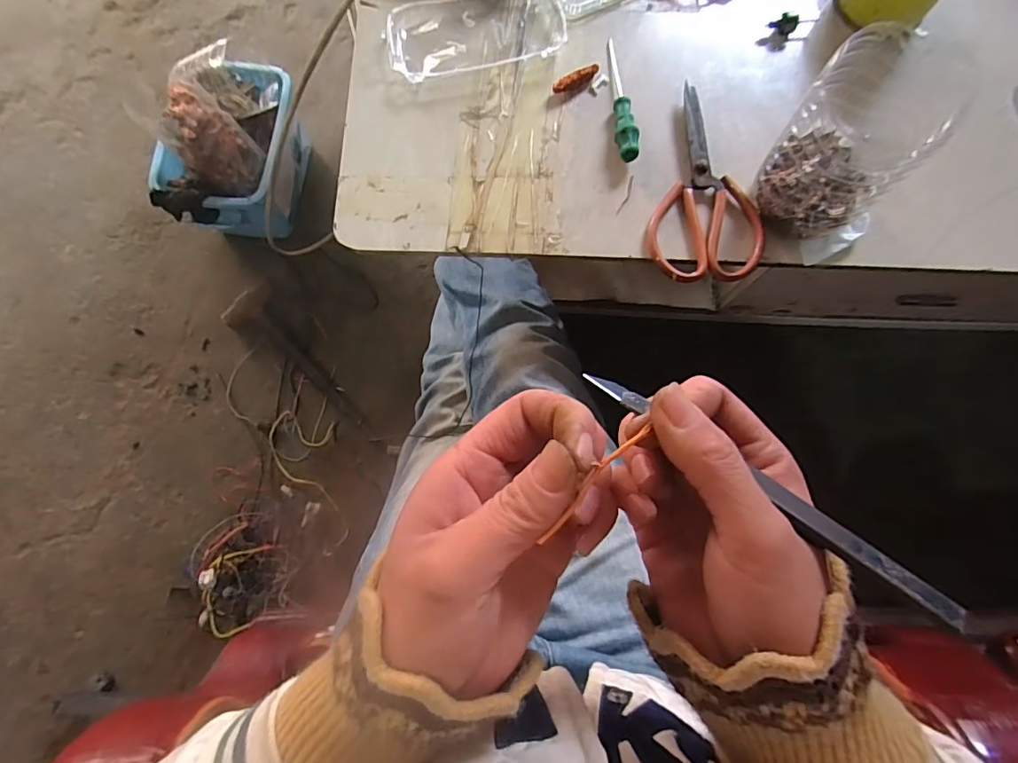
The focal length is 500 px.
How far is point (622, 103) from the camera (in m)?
0.484
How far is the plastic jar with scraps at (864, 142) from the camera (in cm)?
41.4
